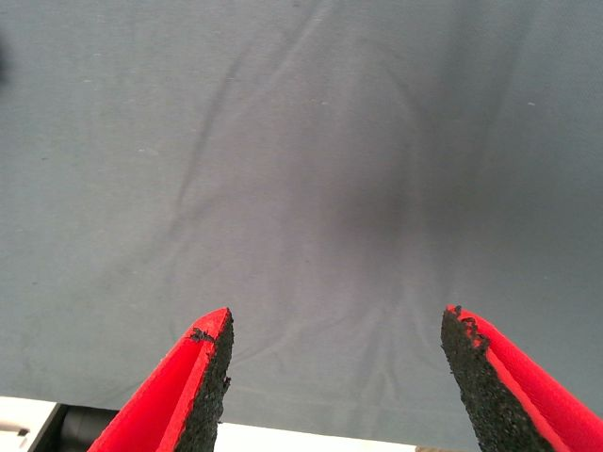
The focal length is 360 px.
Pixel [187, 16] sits 0.174 metres from the camera.
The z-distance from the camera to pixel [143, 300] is 0.256 metres.
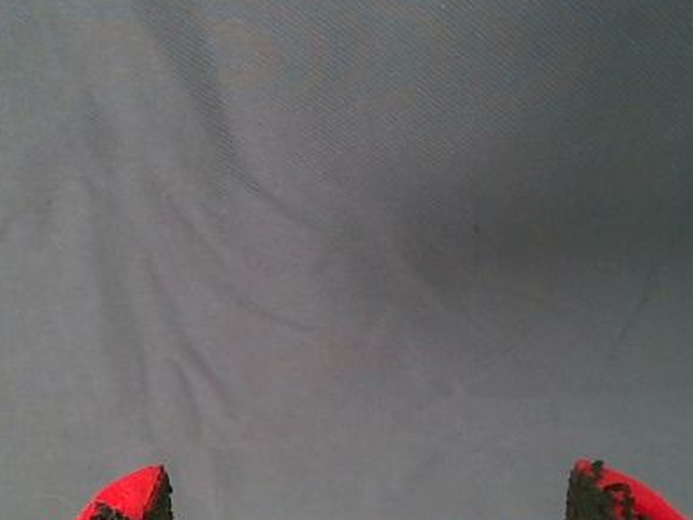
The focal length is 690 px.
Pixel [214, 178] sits 0.193 metres from the camera.
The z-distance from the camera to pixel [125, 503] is 0.078 metres.
